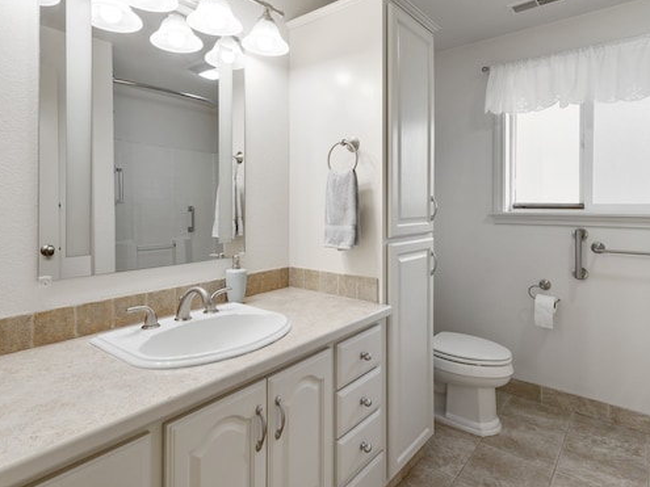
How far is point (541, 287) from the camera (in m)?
2.434
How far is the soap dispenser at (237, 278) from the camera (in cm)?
157.5
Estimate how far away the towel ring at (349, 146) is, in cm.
169.3
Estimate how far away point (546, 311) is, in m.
2.316
